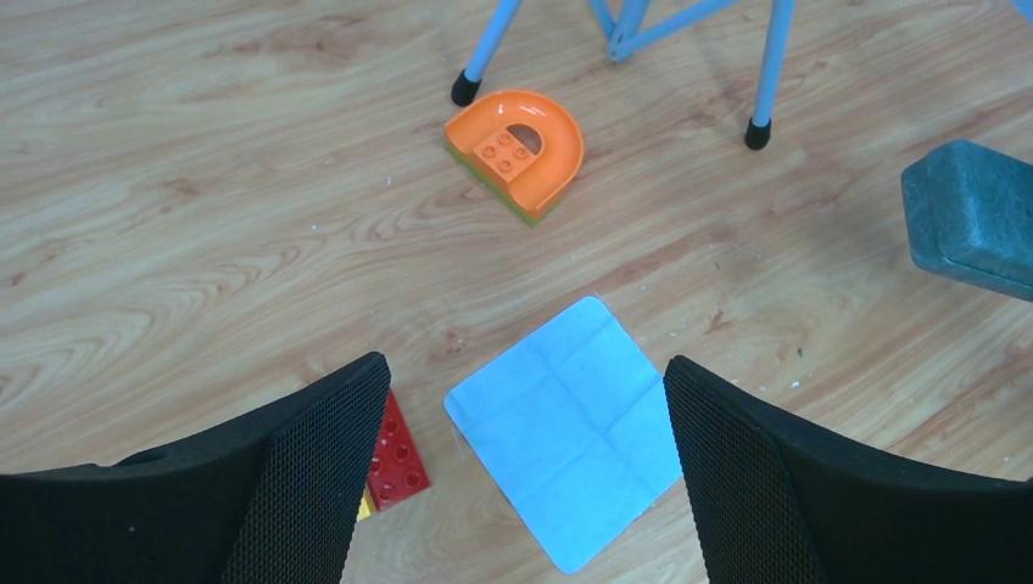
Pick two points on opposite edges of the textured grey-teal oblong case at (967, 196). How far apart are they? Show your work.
Actual size ≈ 7.5 cm
Edge pixels: (967, 141), (967, 282)
Size in the image = 282 − 141 = 141 px
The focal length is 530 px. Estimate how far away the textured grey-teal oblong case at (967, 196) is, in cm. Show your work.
Depth = focal length × actual size ÷ size in the image = 530 × 7.5 ÷ 141 = 28.2 cm
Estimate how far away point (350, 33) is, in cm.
43.9
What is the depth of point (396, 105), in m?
0.421
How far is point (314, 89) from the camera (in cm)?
41.7
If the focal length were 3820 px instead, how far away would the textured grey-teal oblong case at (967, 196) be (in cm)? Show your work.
Depth = focal length × actual size ÷ size in the image = 3820 × 7.5 ÷ 141 = 203.2 cm
